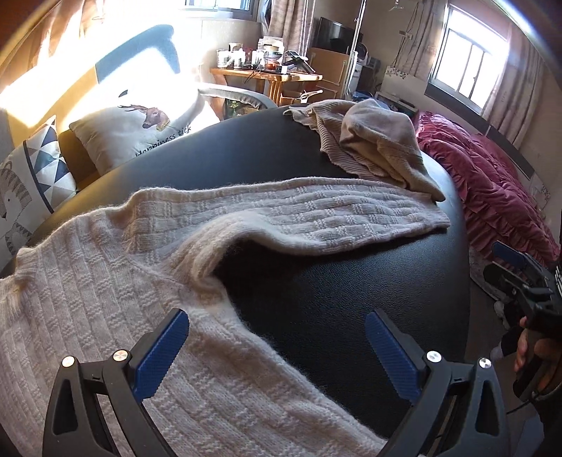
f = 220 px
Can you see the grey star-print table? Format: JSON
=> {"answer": false}
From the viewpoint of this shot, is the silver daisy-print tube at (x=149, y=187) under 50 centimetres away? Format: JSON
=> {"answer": null}
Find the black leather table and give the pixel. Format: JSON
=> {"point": [334, 299]}
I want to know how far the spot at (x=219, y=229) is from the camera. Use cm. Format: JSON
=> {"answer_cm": 16.7}
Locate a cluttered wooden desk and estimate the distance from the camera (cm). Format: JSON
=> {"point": [267, 74], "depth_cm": 84.1}
